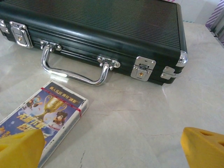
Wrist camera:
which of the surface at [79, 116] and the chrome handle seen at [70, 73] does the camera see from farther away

chrome handle seen at [70, 73]

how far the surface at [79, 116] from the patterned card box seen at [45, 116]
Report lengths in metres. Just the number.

0.038

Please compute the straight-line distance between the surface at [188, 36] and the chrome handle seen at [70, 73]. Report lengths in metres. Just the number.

0.313

